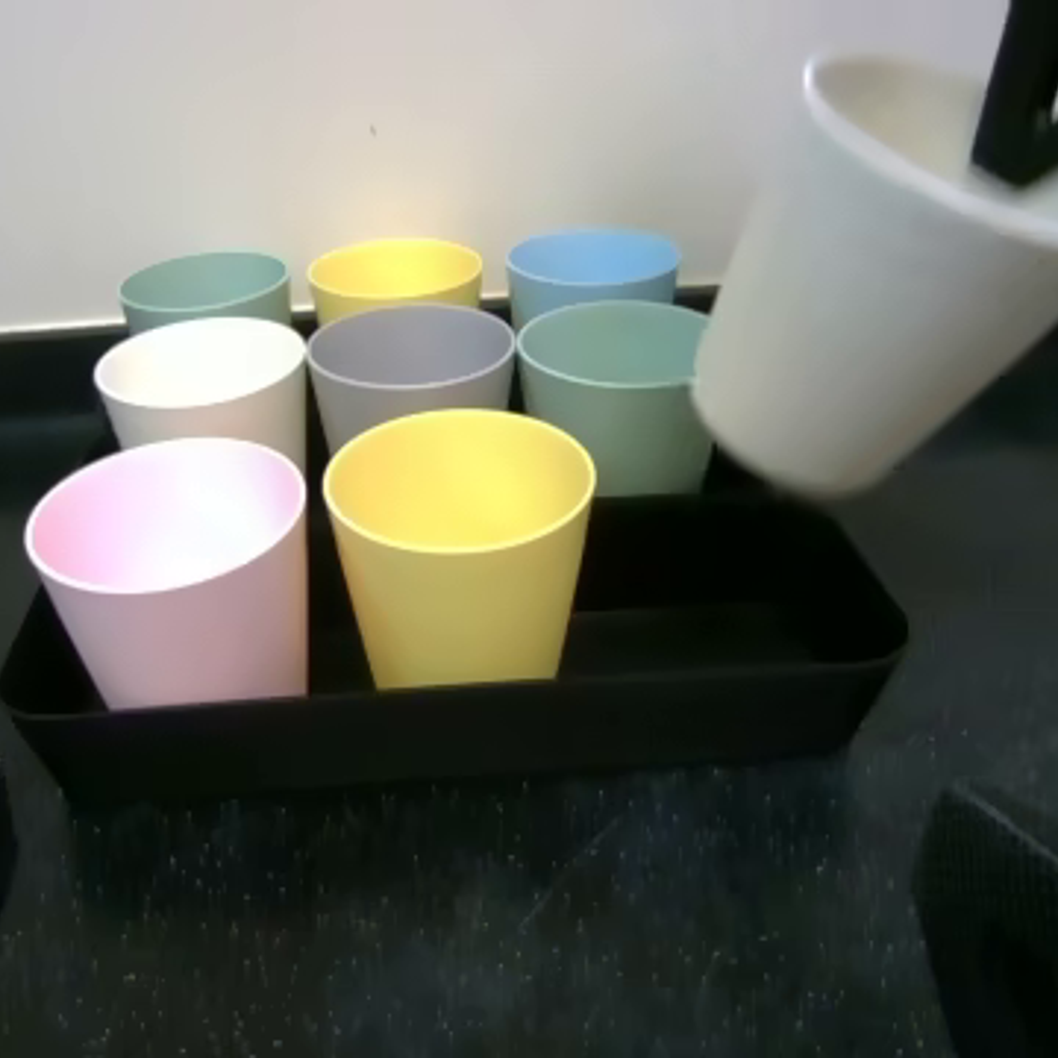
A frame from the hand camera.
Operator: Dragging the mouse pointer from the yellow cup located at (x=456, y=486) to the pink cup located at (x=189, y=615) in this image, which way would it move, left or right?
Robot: left
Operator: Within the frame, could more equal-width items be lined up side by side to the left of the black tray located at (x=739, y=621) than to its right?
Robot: yes
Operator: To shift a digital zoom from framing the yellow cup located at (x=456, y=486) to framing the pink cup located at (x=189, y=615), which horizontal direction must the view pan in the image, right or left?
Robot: left
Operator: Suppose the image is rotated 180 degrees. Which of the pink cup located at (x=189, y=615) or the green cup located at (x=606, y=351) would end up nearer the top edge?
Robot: the pink cup
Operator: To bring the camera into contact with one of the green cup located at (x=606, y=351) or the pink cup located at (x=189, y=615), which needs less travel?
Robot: the pink cup
